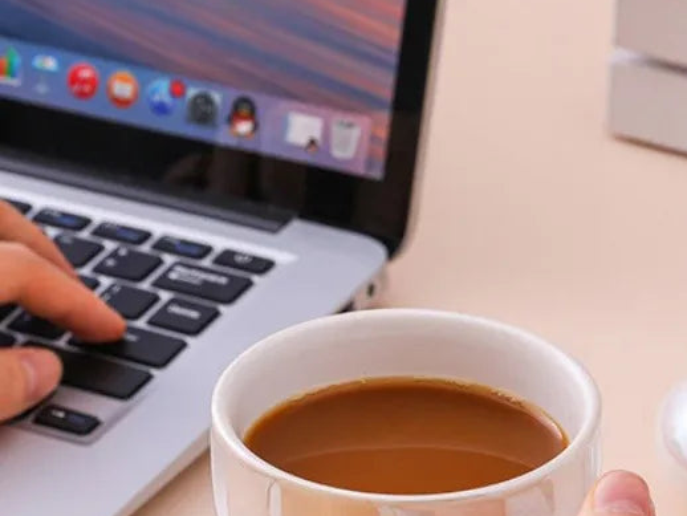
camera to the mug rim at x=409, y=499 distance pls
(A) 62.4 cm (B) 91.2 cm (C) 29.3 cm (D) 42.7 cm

(A)

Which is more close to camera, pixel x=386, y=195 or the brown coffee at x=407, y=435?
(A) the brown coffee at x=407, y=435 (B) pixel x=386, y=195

(A)

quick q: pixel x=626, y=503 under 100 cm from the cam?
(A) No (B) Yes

(B)

